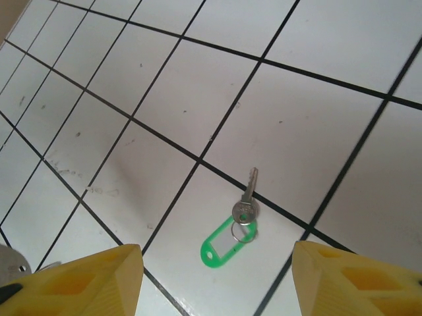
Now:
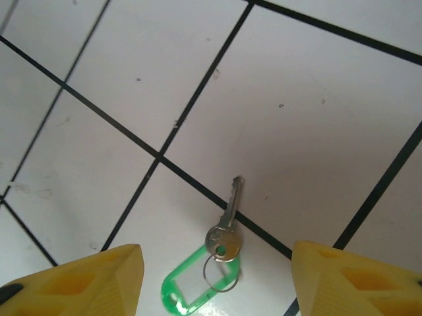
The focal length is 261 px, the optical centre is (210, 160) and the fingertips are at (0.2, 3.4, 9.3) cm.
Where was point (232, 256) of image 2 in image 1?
[251, 220]
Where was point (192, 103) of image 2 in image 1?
[222, 124]
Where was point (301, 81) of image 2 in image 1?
[292, 106]
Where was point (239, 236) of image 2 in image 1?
[255, 207]
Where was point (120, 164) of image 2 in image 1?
[171, 167]
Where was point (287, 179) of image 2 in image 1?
[286, 167]
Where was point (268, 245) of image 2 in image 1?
[275, 211]
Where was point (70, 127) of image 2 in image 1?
[134, 145]
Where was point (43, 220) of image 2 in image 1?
[111, 212]
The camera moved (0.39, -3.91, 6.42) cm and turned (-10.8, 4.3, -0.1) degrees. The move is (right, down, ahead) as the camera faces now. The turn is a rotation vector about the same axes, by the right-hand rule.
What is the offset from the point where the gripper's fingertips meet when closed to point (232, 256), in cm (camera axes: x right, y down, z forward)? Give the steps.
Match in image 1: (251, 220)
Lens distortion: small
With the camera's turn undone = (251, 220) rotated by (10.8, -4.3, 0.1) degrees = (230, 170)
Disparity in y = 170 - 256 = -86 px
Pixels from centre = 170 - 160 = 10 px
Depth = (focal length · move down - pixels from centre · move ahead) / disparity = (261 · (-3.91) - 10 · 6.42) / (-86) = (-1020.51 - 64.2) / (-86) = -1084.71 / (-86) = 12.6 cm
Right of the camera = (x - centre x) · depth / focal length = (232 - 210) · 12.6 / 261 = 1.1 cm
Down from the camera = (y - centre y) · depth / focal length = (256 - 160) · 12.6 / 261 = 4.6 cm
Offset = (right, down, depth) - fingertips = (1.1, 4.6, 12.6) - (0.2, 3.4, 9.3) = (0.9, 1.2, 3.3) cm
Is that point where the fingertips would close? no
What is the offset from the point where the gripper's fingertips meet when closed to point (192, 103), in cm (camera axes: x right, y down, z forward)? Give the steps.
Match in image 1: (222, 124)
Lens distortion: small
With the camera's turn undone = (222, 124) rotated by (10.8, -4.3, 0.1) degrees = (203, 72)
Disparity in y = 72 - 103 = -31 px
Pixels from centre = 72 - 160 = -88 px
Depth = (focal length · move down - pixels from centre · move ahead) / disparity = (261 · (-3.91) - (-88) · 6.42) / (-31) = (-1020.51 - (-564.96)) / (-31) = -455.55 / (-31) = 14.7 cm
Right of the camera = (x - centre x) · depth / focal length = (192 - 210) · 14.7 / 261 = -1.0 cm
Down from the camera = (y - centre y) · depth / focal length = (103 - 160) · 14.7 / 261 = -3.2 cm
Offset = (right, down, depth) - fingertips = (-1.0, -3.2, 14.7) - (0.2, 3.4, 9.3) = (-1.2, -6.6, 5.4) cm
Is that point where the fingertips would close? no
